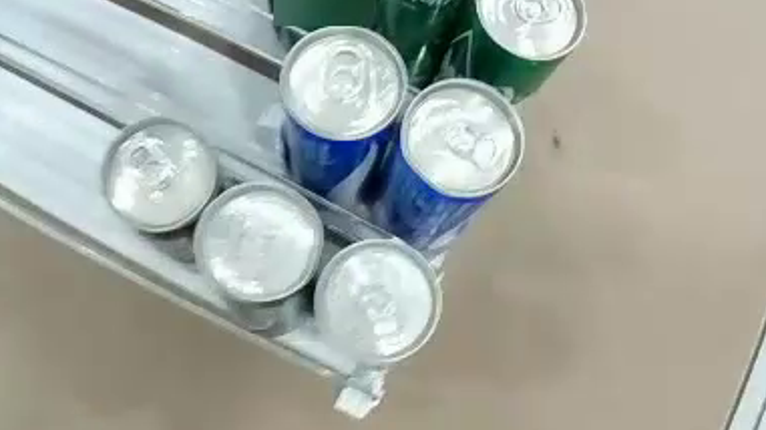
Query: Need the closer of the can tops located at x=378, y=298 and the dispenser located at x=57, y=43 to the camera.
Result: The can tops is nearer.
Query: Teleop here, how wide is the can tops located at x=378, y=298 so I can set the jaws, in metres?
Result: It's about 0.05 metres across.
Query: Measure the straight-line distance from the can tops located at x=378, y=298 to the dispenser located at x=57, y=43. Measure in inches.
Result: 11 inches or so.
